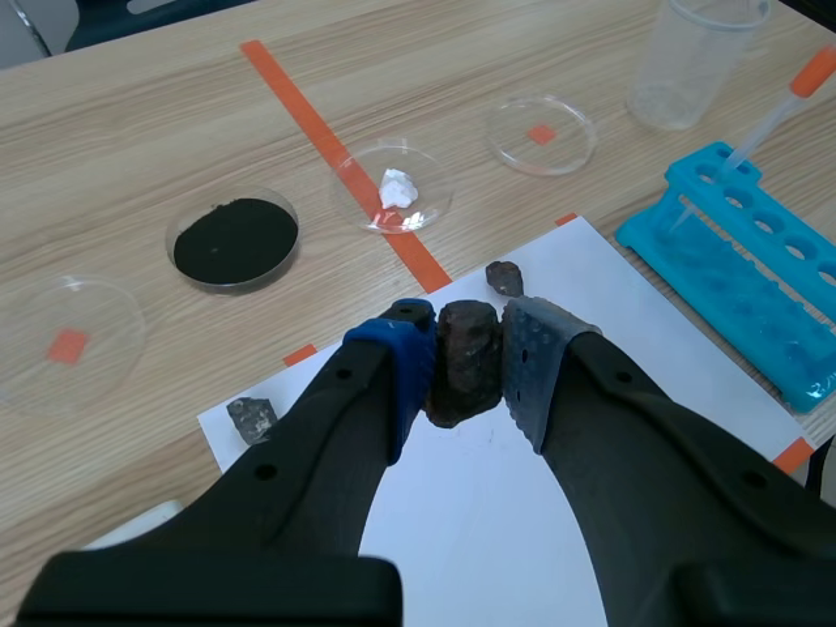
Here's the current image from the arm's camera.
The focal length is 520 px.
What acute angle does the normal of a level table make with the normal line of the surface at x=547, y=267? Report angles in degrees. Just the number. 1
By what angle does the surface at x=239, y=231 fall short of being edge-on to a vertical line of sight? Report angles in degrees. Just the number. 88
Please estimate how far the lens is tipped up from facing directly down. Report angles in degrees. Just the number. 32
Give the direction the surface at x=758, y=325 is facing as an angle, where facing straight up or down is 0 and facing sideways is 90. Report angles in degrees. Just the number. 7
